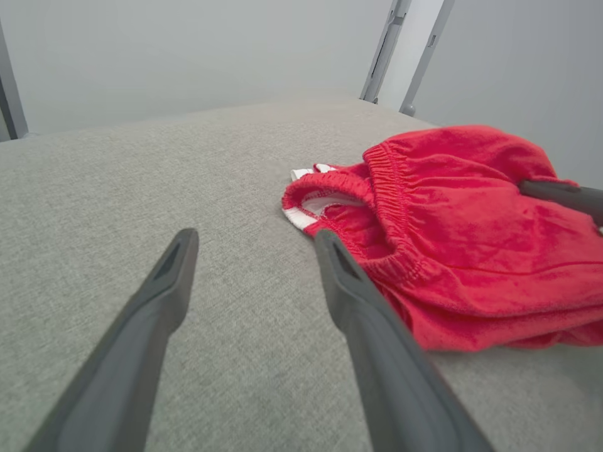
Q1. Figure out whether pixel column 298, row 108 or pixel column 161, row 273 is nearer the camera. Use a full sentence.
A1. Between pixel column 161, row 273 and pixel column 298, row 108, the one closer to the camera is pixel column 161, row 273.

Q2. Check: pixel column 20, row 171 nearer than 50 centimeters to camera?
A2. yes

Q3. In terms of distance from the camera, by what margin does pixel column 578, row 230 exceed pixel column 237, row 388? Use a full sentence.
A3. Compared with pixel column 237, row 388, pixel column 578, row 230 is farther from the lens by 4.6 centimeters.

